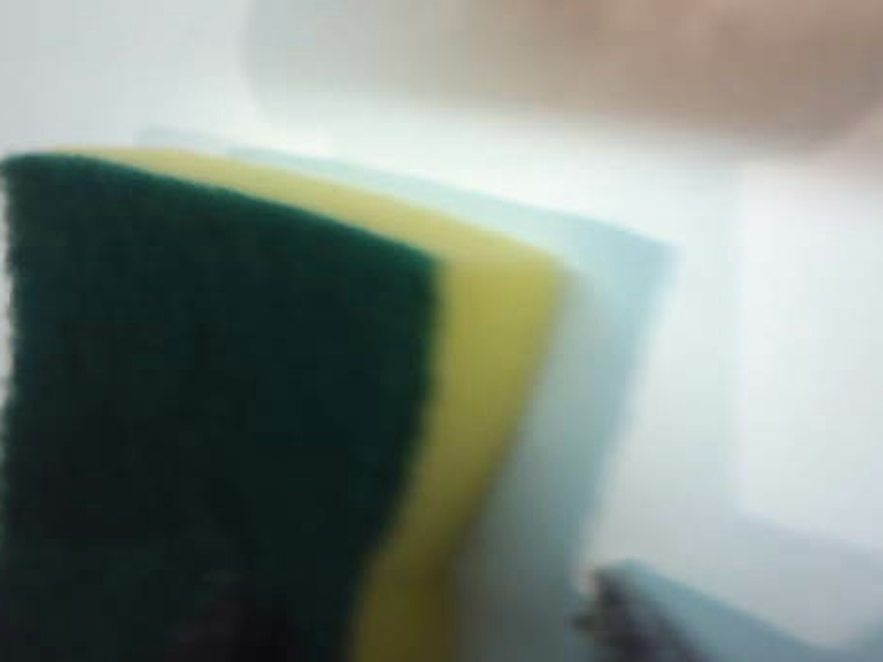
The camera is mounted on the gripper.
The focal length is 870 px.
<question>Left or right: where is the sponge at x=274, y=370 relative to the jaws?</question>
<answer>left</answer>
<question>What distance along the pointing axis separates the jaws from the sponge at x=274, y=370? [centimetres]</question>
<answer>about 1.9 centimetres</answer>
